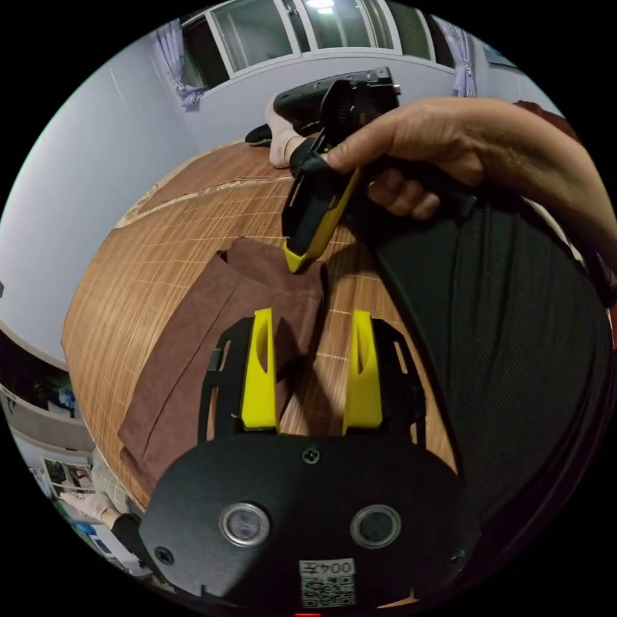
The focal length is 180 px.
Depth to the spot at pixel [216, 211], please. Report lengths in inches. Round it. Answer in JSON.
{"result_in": 16}
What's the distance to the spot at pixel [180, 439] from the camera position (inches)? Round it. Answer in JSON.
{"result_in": 7}
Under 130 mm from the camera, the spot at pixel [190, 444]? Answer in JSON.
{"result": false}
